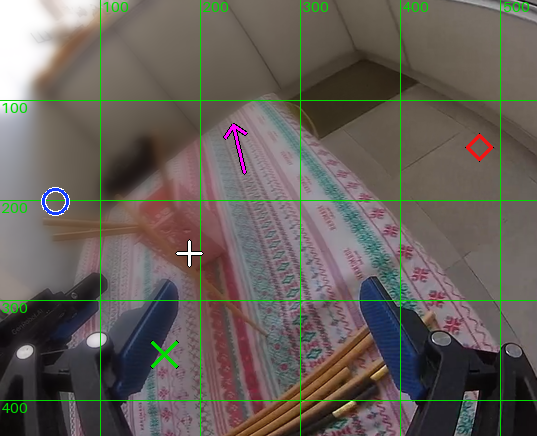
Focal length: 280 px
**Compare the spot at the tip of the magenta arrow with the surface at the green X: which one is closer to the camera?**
the surface at the green X

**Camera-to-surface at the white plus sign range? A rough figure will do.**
346 mm

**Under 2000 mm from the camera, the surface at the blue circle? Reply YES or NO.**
YES

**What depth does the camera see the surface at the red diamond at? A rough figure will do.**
578 mm

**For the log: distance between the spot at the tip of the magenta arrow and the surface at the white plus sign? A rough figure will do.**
323 mm

